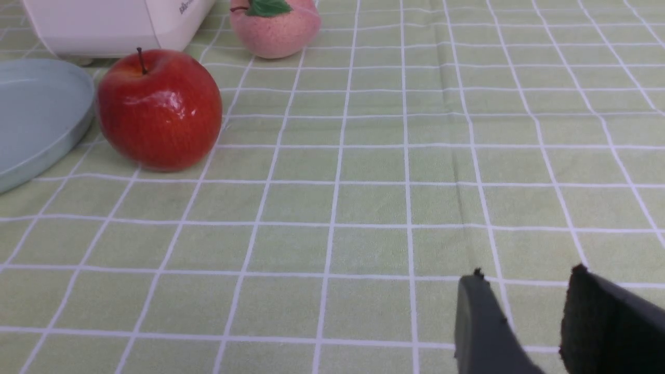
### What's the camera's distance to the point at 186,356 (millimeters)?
235

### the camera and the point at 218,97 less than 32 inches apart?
yes

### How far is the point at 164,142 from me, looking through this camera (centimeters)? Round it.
30

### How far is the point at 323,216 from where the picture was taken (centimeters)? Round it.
30

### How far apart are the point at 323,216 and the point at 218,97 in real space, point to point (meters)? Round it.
0.11

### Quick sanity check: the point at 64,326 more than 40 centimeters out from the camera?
no

